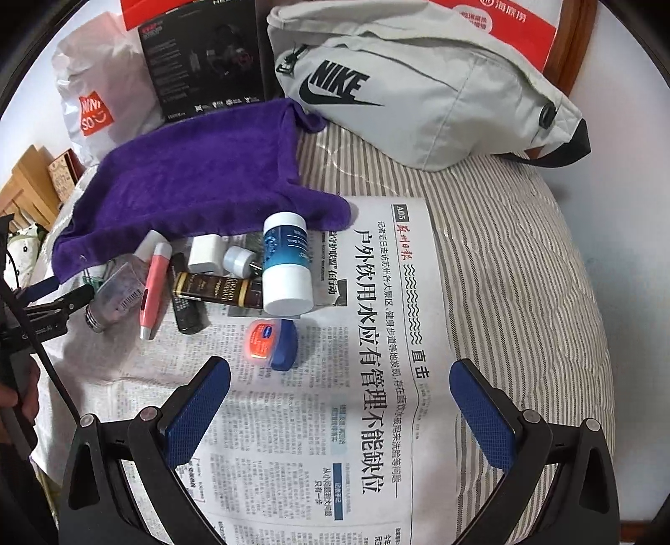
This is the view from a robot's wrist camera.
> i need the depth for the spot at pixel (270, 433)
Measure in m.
0.149 m
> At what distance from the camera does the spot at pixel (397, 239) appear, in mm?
220 mm
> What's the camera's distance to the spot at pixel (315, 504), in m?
0.131 m
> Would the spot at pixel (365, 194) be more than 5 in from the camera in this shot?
Yep
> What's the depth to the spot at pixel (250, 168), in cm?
26.2 cm
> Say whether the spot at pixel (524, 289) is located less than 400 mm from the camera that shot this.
Yep
